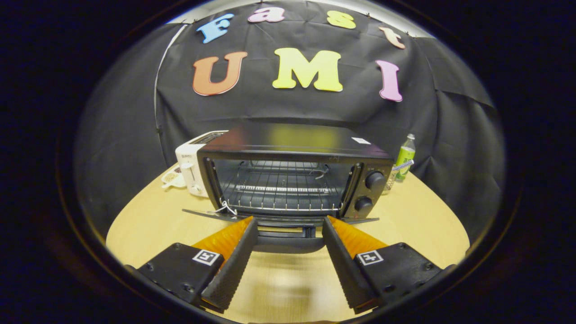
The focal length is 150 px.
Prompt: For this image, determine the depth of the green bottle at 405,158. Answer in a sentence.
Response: Seen from the camera, the green bottle at 405,158 lies at a depth of 40.5 cm.

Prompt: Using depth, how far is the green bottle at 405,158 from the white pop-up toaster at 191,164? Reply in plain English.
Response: Straight-line distance, the green bottle at 405,158 to the white pop-up toaster at 191,164: 64.6 cm.

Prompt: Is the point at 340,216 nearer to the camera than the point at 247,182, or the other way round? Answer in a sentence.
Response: Of the two, the point at 247,182 and the point at 340,216, the one nearest the camera is the point at 340,216.

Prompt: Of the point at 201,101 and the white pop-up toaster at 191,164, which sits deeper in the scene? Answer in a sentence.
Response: Given the point at 201,101 and the white pop-up toaster at 191,164, the farther one from the lens is the point at 201,101.

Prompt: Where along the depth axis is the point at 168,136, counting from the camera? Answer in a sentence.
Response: From the lens, the point at 168,136 is about 62.0 cm away.

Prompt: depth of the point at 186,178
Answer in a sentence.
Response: From the look of it, the point at 186,178 is 31.3 cm from the camera.

